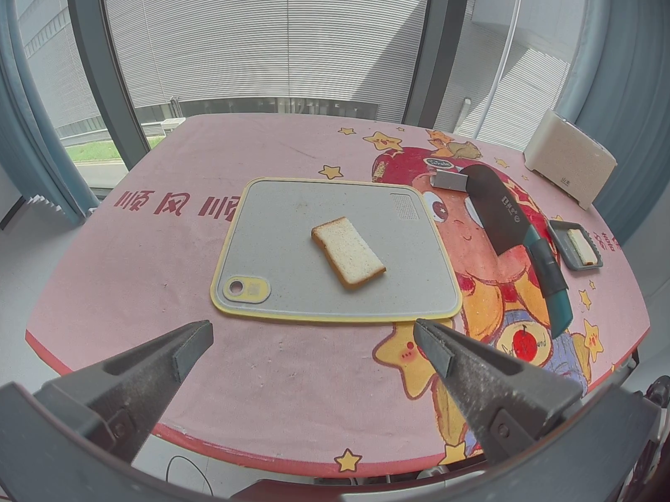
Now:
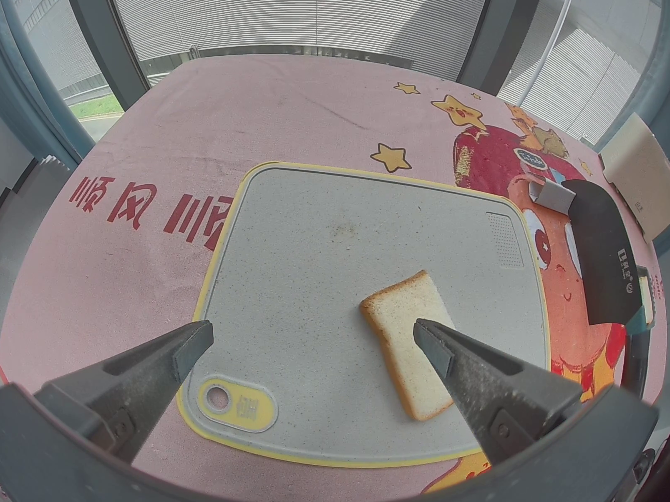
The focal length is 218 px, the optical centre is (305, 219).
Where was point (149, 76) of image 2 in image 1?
[142, 124]
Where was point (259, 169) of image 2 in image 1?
[254, 181]
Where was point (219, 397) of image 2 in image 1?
[237, 286]
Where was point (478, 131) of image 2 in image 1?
[395, 151]
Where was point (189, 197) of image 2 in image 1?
[212, 197]
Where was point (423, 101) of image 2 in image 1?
[357, 138]
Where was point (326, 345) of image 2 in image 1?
[295, 254]
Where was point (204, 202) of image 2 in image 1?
[222, 200]
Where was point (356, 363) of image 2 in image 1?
[311, 262]
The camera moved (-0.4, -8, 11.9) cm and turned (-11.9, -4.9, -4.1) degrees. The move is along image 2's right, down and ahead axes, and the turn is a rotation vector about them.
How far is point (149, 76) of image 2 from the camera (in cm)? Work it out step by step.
Match in image 1: (142, 124)
Lens distortion: too large to triangulate
Estimated depth ≈ 81.4 cm
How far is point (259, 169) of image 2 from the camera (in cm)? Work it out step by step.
Match in image 1: (254, 181)
Lens distortion: small
Corrected for the turn = (254, 181) rotated by (11.9, 4.9, 4.1) degrees = (275, 130)
Parallax in y = 130 - 169 = -39 px
Pixels from centre = 130 - 219 = -89 px
Depth = (focal length · move down - pixels from centre · move ahead) / parallax = (218 · (-8) - (-89) · 11.9) / (-39) = (-1744 - (-1059.1)) / (-39) = -684.9 / (-39) = 17.6 cm
